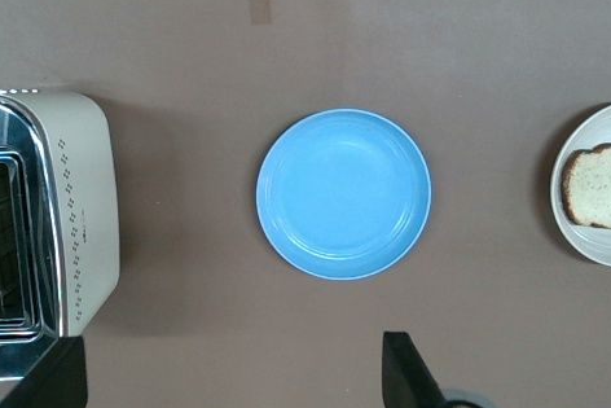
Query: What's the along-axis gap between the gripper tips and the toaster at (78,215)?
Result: About 28.6 cm
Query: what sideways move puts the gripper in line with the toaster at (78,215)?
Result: 16.3 cm left
